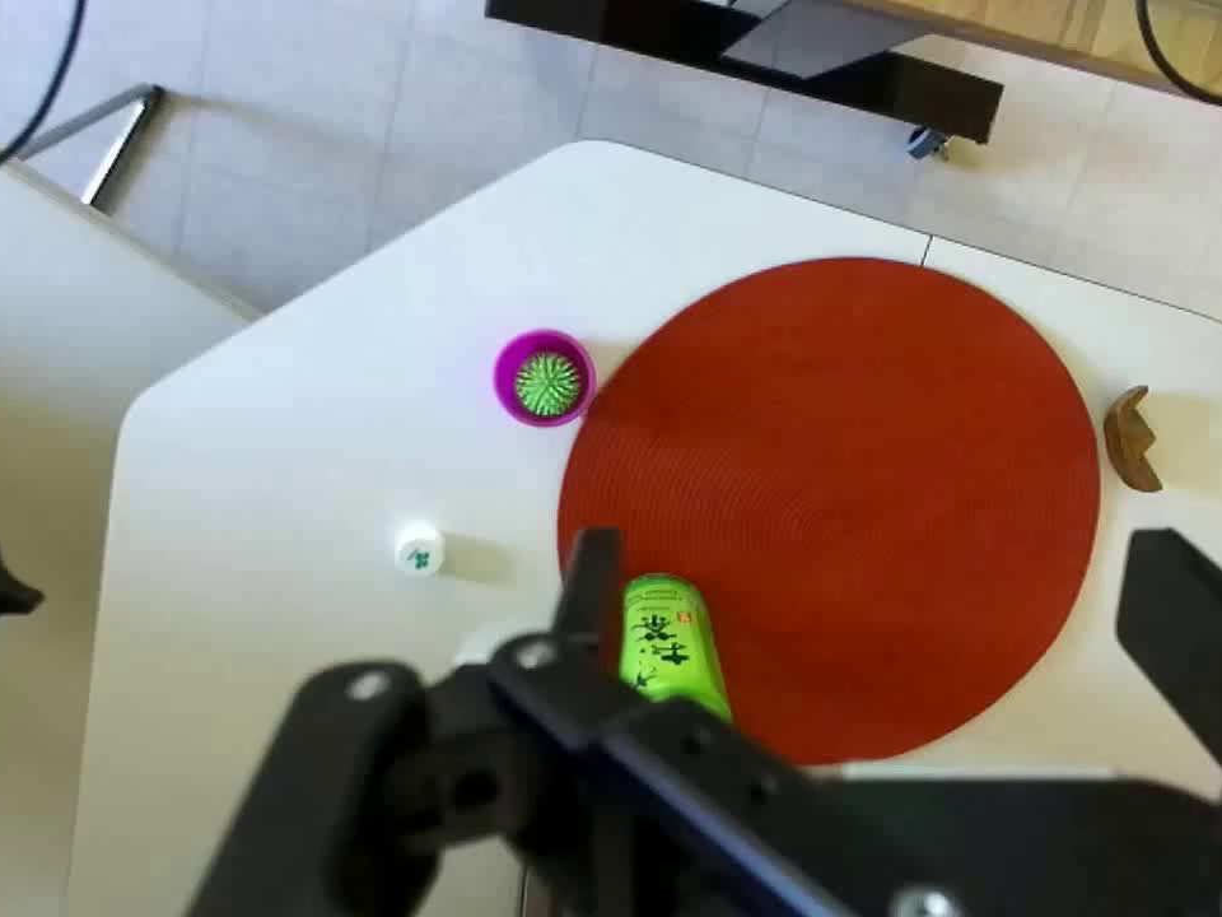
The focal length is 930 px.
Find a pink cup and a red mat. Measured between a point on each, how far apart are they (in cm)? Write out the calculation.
Pink cup: at (505, 383), depth ≈ 55.0 cm
Red mat: at (828, 484), depth ≈ 61.2 cm
Offset in the image plane ≈ 20.7 cm
Depth offset = 61.2 - 55.0 = 6.2 cm
Total distance = sqrt(offset in the image plane^2 + depth offset^2) = sqrt(20.7^2 + 6.2^2) = 21.6 cm
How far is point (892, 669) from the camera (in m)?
0.660
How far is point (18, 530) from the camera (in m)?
0.656
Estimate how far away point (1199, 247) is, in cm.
131.3
